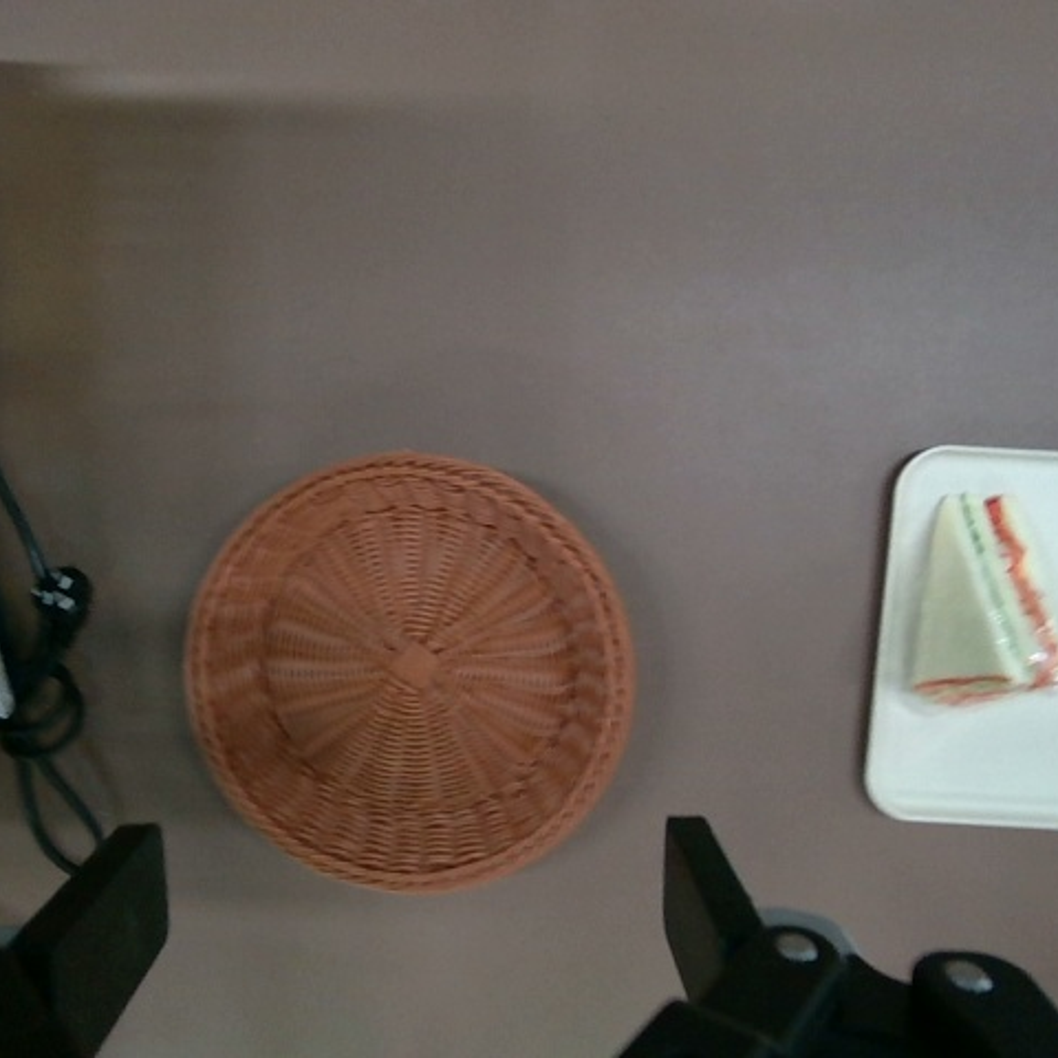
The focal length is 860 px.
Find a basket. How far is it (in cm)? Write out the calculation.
Position in the image: (408, 644)
Opposite edges: (186, 673), (633, 673)
Size in the image = 633 - 186 = 447 px
Real size ≈ 29.3 cm
Depth = focal length * real size / size in the image = 860 * 29.3 / 447 = 56.4 cm
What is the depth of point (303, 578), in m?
0.596
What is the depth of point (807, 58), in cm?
56.3
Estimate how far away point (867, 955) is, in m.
0.628
